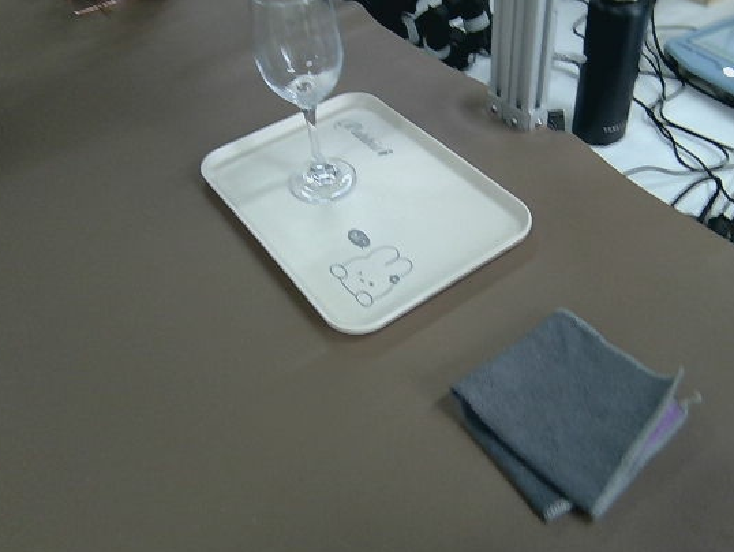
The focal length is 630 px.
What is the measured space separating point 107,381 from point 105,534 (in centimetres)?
12.6

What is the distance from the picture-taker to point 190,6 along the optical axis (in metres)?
0.945

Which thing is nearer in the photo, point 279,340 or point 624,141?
point 279,340

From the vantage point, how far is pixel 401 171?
0.645m

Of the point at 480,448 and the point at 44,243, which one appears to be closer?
the point at 480,448

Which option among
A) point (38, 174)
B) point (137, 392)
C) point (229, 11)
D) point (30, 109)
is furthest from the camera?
point (229, 11)

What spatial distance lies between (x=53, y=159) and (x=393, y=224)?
40.6cm

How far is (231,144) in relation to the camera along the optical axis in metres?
0.701

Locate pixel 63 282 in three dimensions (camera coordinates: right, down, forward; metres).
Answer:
(-0.278, 0.006, 0.593)

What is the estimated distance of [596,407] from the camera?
0.442 m

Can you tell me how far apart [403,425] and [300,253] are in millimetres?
199

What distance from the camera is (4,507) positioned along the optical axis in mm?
451

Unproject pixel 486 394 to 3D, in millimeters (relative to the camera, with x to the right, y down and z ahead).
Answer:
(87, 86, 458)

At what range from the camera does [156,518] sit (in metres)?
0.434

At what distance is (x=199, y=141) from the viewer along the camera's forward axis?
71.7cm

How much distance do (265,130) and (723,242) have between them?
48.0 cm

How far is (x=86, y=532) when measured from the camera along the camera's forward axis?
433mm

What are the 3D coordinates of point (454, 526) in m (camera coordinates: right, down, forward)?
(0.057, 0.162, 0.407)

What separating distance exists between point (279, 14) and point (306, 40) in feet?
0.098

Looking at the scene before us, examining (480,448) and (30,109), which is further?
(30,109)

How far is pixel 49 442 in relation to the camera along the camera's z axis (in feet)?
1.583

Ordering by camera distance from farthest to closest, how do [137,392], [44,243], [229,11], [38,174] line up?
[229,11] > [38,174] > [44,243] > [137,392]

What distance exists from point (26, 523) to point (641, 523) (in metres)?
0.409
